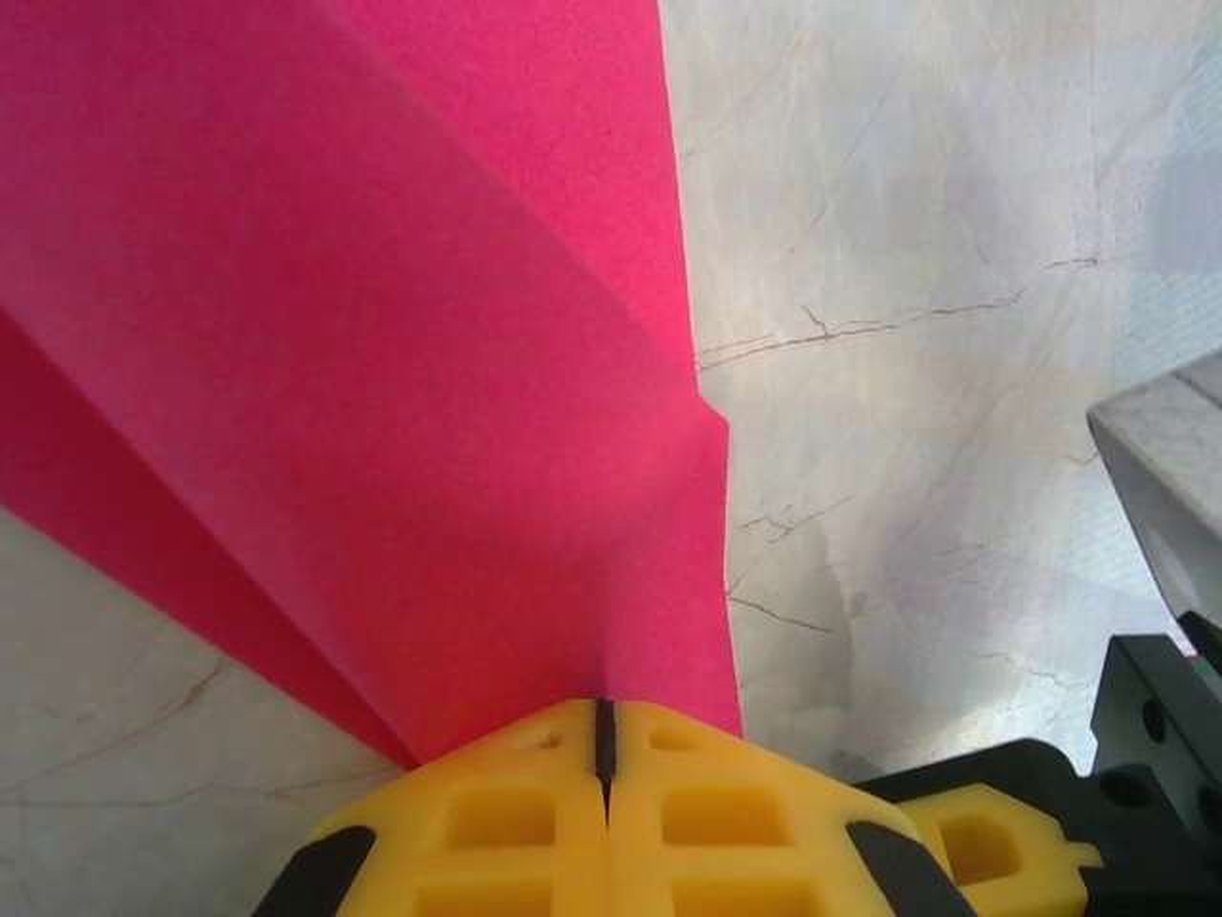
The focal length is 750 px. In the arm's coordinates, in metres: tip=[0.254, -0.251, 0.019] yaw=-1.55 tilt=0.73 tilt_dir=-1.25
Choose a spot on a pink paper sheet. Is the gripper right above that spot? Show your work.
Pink paper sheet: at (396, 367)
Where the gripper would land: (590, 733)
Error right in the image ≈ -0.023 m
Error up in the image ≈ 0.048 m
Image right, in the arm's axes = (cos(yaw), sin(yaw)) = (cos(-1.55), sin(-1.55)) = (0.021, -1.000)
Image up, in the arm's axes = (-sin(yaw), cos(yaw)) = (1.000, 0.021)
Move = error right · image right + error up · image up = -0.023 · (0.021, -1.000) + 0.048 · (1.000, 0.021) = (0.048, 0.024) m
New position = tip + move = (0.254, -0.251) + (0.048, 0.024) = (0.302, -0.227) m
Length of the move = √(0.048² + 0.024²) = 0.054 m
Lined up (within 0.02 m)? 0.054 ≥ 0.02, so no
